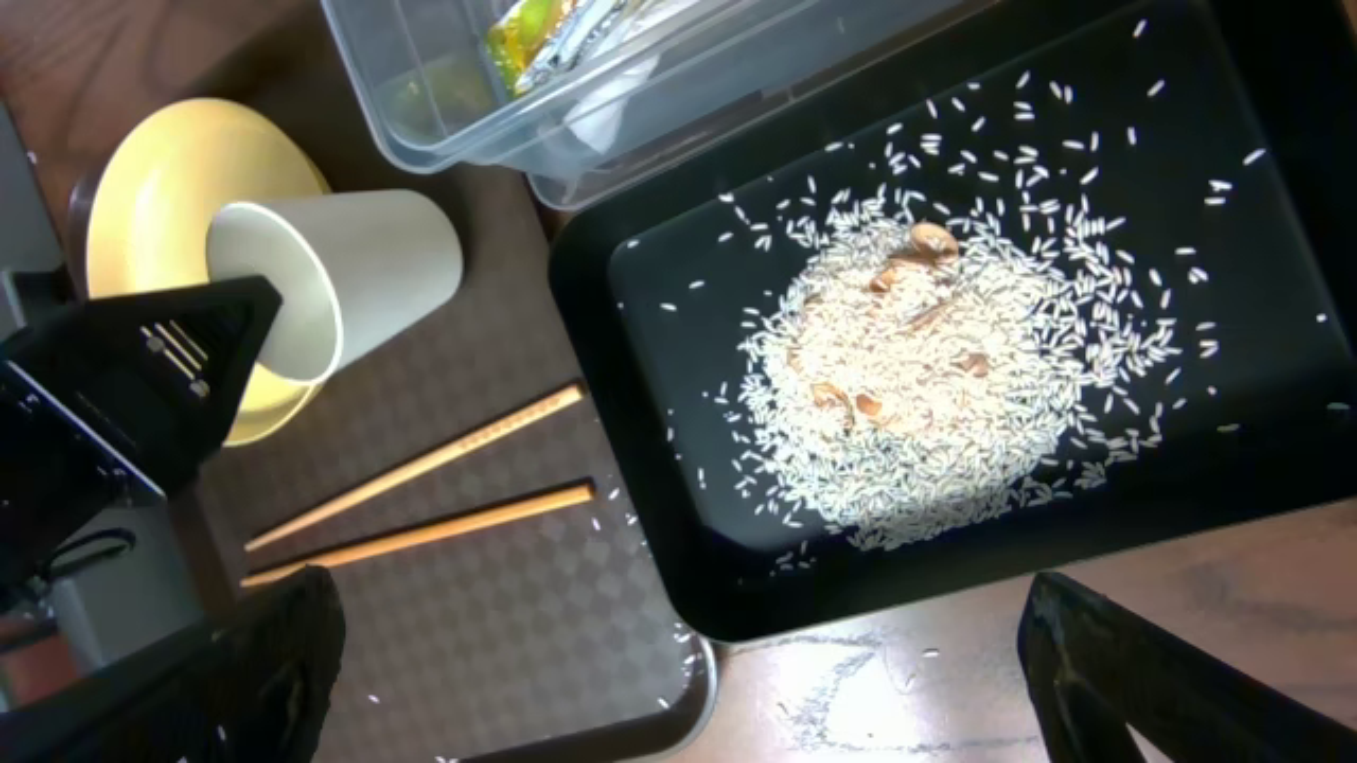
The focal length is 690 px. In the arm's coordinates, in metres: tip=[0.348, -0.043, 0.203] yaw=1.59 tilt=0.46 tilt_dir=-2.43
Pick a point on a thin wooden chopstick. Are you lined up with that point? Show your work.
Thin wooden chopstick: pixel (562, 399)
Spot straight below the gripper: (822, 422)
Error right in the picture ≈ -0.122 m
Error up in the picture ≈ 0.004 m
Picture right, in the arm's axes = (cos(yaw), sin(yaw)) = (cos(1.59), sin(1.59)) = (-0.019, 1.000)
Picture up, in the arm's axes = (-sin(yaw), cos(yaw)) = (-1.000, -0.019)
Move = error right * picture right + error up * picture up = -0.122 * (-0.019, 1.000) + 0.004 * (-1.000, -0.019) = (-0.002, -0.122) m
New position = tip + move = (0.348, -0.043) + (-0.002, -0.122) = (0.346, -0.165) m
Distance to move = sqrt((-0.002)^2 + (-0.122)^2) = 0.122 m
Lined up (within 0.02 m)? 0.122 >= 0.02, so no
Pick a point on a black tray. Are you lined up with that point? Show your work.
Black tray: pixel (1256, 64)
Spot straight below the gripper: (822, 422)
Error right in the picture ≈ 0.144 m
Error up in the picture ≈ 0.131 m
Picture right, in the arm's axes = (cos(yaw), sin(yaw)) = (cos(1.59), sin(1.59)) = (-0.019, 1.000)
Picture up, in the arm's axes = (-sin(yaw), cos(yaw)) = (-1.000, -0.019)
Move = error right * picture right + error up * picture up = 0.144 * (-0.019, 1.000) + 0.131 * (-1.000, -0.019) = (-0.134, 0.142) m
New position = tip + move = (0.348, -0.043) + (-0.134, 0.142) = (0.214, 0.099) m
Distance to move = sqrt((-0.134)^2 + 0.142^2) = 0.195 m
Lined up (within 0.02 m)? 0.195 >= 0.02, so no
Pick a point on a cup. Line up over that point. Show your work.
Cup: pixel (355, 253)
Spot straight below the gripper: (822, 422)
Error right in the picture ≈ -0.174 m
Error up in the picture ≈ 0.068 m
Picture right, in the arm's axes = (cos(yaw), sin(yaw)) = (cos(1.59), sin(1.59)) = (-0.019, 1.000)
Picture up, in the arm's axes = (-sin(yaw), cos(yaw)) = (-1.000, -0.019)
Move = error right * picture right + error up * picture up = -0.174 * (-0.019, 1.000) + 0.068 * (-1.000, -0.019) = (-0.065, -0.175) m
New position = tip + move = (0.348, -0.043) + (-0.065, -0.175) = (0.283, -0.218) m
Distance to move = sqrt((-0.065)^2 + (-0.175)^2) = 0.187 m
Lined up already (within 0.02 m)? 0.187 >= 0.02, so no
